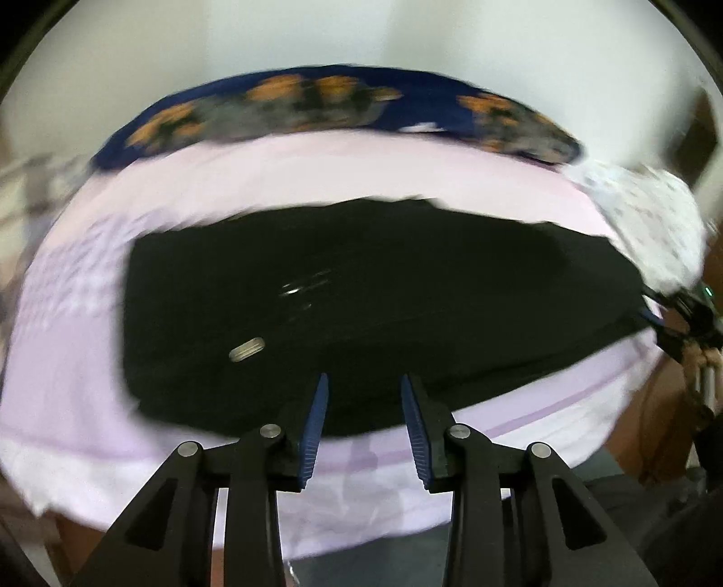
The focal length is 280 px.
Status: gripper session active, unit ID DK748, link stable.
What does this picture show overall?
A gripper camera looks down at a black garment spread across a bed with pale pink and lilac bedding, with a dark blue floral item along the far side.

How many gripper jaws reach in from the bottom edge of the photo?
Two jaws

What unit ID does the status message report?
The reported unit ID is DK748.

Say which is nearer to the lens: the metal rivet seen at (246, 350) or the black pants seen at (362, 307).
the metal rivet

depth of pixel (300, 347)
0.208 m

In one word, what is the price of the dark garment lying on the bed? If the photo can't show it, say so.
Unknown

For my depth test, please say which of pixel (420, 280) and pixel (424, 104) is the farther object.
pixel (424, 104)

